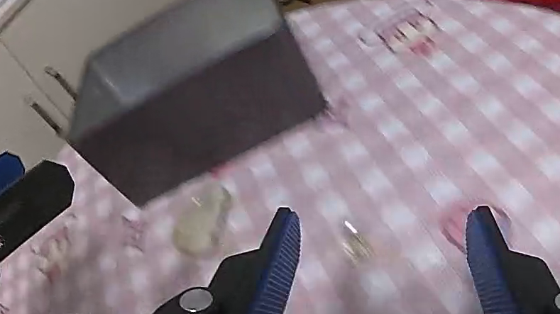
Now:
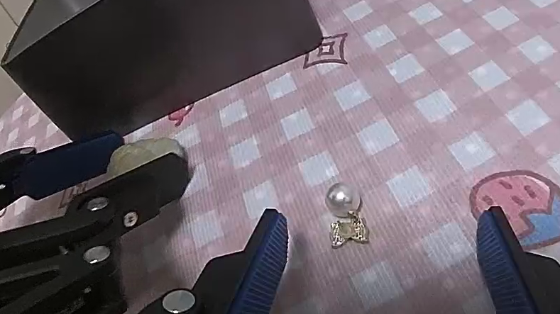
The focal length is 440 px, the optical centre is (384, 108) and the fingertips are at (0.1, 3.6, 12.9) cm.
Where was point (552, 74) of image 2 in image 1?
[502, 127]
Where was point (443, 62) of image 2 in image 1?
[420, 121]
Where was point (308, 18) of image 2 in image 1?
[314, 89]
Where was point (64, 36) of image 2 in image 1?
[118, 119]
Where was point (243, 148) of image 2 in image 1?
[273, 194]
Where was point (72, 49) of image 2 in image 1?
[125, 127]
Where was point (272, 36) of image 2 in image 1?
[287, 106]
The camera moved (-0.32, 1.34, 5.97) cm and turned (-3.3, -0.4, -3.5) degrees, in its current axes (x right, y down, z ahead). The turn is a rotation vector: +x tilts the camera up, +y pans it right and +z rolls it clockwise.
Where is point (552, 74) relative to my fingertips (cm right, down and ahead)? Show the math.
Same point in image 1: (502, 127)
Lens distortion: too large to triangulate
Estimated depth: about 16.1 cm
Right of the camera: about 6.5 cm
Down from the camera: about -1.3 cm
From the fingertips = (right, down, depth) - fingertips = (6.5, -1.3, 16.1) - (0.1, 3.6, 12.9) = (6.4, -4.9, 3.2) cm
Between the fingers? no
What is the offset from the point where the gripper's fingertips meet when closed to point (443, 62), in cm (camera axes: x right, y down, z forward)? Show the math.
Same point in image 1: (420, 121)
Lens distortion: small
Corrected for the turn = (420, 121) rotated by (3.3, 0.4, 3.5) degrees = (423, 98)
Parallax in y = 98 - 62 = 36 px
Pixels from centre = 98 - 108 = -10 px
Depth = (focal length * move down - pixels from centre * move ahead) / parallax = (440 * 1.34 - (-10) * 5.97) / 36 = (589.6 - (-59.7)) / 36 = 649.3 / 36 = 18.0 cm
Right of the camera = (x - centre x) * depth / focal length = (443 - 384) * 18.0 / 440 = 2.4 cm
Down from the camera = (y - centre y) * depth / focal length = (62 - 108) * 18.0 / 440 = -1.9 cm
From the fingertips = (right, down, depth) - fingertips = (2.4, -1.9, 18.0) - (0.1, 3.6, 12.9) = (2.3, -5.5, 5.1) cm
Between the fingers? no
